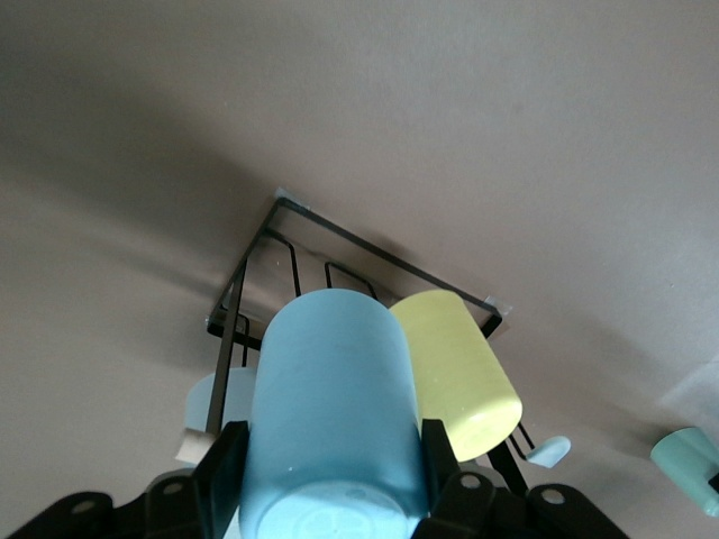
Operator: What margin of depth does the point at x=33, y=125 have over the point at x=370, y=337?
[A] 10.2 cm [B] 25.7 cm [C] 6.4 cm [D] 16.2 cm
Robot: [A] 10.2 cm
